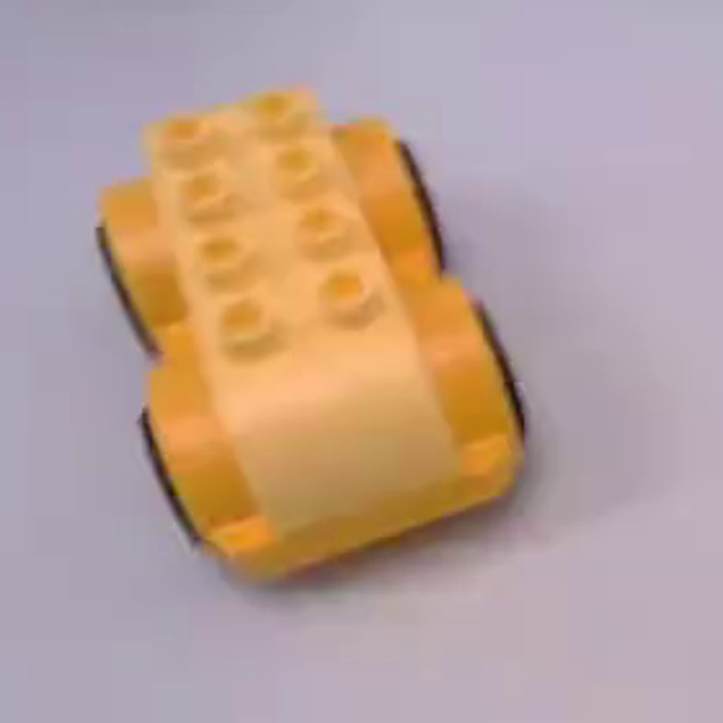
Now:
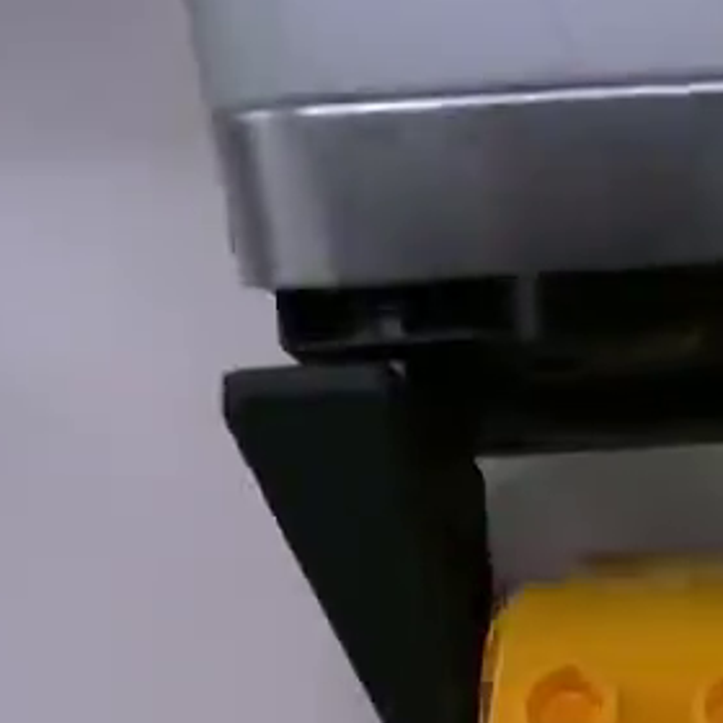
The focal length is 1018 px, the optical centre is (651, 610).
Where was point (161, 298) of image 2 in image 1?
out of view
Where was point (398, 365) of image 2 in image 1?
out of view
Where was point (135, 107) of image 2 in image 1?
out of view
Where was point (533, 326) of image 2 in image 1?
out of view
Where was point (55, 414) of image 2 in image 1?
out of view
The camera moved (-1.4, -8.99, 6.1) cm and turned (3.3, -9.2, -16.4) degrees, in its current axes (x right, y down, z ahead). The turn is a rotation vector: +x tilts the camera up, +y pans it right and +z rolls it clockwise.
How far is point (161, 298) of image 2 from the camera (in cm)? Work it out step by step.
Match in image 1: out of view, so can't triangulate
Estimated depth ≈ 22.0 cm
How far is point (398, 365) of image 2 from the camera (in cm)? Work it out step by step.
Match in image 1: out of view, so can't triangulate
Estimated depth ≈ 11.3 cm
